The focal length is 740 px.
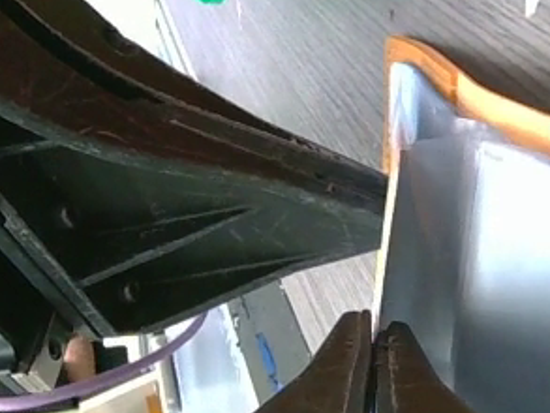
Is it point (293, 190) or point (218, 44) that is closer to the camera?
point (293, 190)

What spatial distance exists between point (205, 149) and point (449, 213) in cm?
6.2

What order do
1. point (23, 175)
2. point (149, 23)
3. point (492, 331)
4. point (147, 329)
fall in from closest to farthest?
point (492, 331)
point (23, 175)
point (147, 329)
point (149, 23)

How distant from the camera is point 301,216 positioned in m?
0.18

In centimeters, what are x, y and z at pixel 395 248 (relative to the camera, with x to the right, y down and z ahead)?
(2.5, 0.9, 14.8)

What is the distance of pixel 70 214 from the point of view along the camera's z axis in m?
0.18

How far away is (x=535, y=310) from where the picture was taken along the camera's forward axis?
0.377ft

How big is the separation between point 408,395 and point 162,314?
0.370 ft

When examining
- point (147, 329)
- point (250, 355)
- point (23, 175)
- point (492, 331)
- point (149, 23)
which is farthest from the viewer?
point (149, 23)

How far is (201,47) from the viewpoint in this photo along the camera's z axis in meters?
0.54

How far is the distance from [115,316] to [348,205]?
67mm

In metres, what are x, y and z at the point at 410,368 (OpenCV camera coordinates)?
(0.020, 0.024, 0.107)

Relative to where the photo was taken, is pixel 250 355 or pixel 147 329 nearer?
pixel 147 329

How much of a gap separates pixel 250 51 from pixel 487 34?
241 millimetres

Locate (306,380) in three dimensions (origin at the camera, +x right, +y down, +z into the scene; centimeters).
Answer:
(0.5, 2.5, 10.4)

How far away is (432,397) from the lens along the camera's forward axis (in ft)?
0.31

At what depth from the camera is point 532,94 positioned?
0.457ft

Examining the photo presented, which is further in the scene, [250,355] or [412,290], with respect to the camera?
[250,355]

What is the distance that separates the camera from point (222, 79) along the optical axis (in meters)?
0.47

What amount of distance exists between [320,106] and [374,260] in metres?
0.07

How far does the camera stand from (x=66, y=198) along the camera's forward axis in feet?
0.60

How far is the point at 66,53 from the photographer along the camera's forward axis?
0.17m

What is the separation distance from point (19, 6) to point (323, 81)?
4.96 inches
